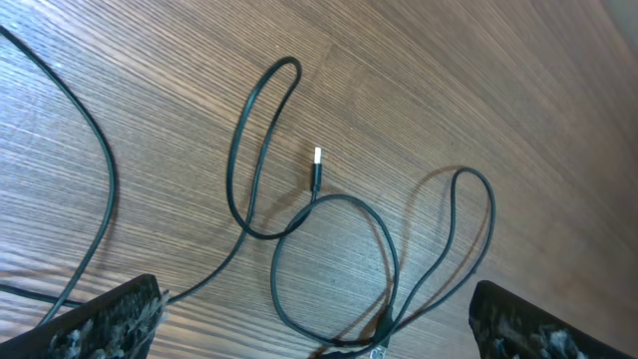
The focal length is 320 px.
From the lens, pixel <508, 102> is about 361 mm away.
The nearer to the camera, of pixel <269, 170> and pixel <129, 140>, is pixel <129, 140>.
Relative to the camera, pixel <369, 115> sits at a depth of 281 mm.
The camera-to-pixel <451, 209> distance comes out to 336 mm.
